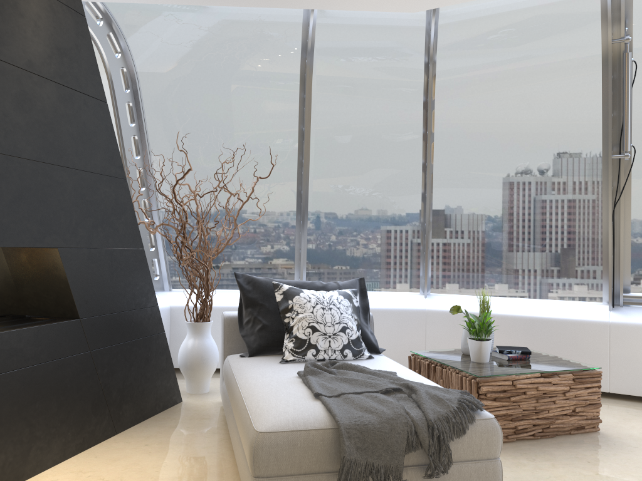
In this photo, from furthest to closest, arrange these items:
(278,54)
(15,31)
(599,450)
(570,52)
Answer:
(278,54) > (570,52) > (599,450) > (15,31)

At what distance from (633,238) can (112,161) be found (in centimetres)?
419

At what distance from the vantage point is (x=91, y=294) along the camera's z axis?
10.5ft

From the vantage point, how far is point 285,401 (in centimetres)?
264

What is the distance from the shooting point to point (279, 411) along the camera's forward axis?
2.49 m

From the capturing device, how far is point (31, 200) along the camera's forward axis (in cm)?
278

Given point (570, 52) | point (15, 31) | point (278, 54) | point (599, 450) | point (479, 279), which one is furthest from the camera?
point (479, 279)

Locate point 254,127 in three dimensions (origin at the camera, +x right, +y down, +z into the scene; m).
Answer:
(-0.62, -1.07, 5.25)

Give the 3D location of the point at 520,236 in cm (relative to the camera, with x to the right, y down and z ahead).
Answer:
(186, -4, 519)

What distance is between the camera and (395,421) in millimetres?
2388

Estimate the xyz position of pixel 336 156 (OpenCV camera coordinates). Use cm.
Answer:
(15, -81, 536)

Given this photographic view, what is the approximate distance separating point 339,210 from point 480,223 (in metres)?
1.37

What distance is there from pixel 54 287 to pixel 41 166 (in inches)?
26.9

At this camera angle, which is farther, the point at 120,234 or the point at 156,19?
the point at 156,19

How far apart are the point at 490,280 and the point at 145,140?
140 inches

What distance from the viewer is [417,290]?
5788 millimetres

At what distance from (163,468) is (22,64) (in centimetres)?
217

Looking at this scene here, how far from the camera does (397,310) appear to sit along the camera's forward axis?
5238 mm

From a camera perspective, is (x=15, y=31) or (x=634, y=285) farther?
(x=634, y=285)

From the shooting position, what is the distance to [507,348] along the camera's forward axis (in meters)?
3.99

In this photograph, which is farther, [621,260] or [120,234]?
[621,260]

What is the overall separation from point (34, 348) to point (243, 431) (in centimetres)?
117

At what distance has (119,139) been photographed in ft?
16.2
